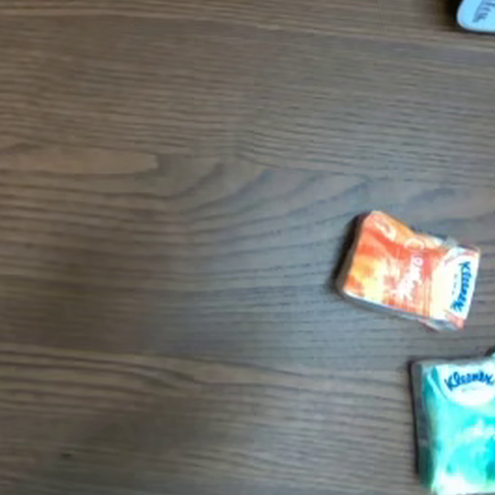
1. How far apart are the small orange box at (410, 271) and the teal packet at (460, 389) in real space, point to point, in inches? Digits only.
2.9
2. So how long's the small orange box at (410, 271), in inches? Digits only.
2.9
3. need width of the small orange box at (410, 271)
Measure in inches. Digits only.
2.0
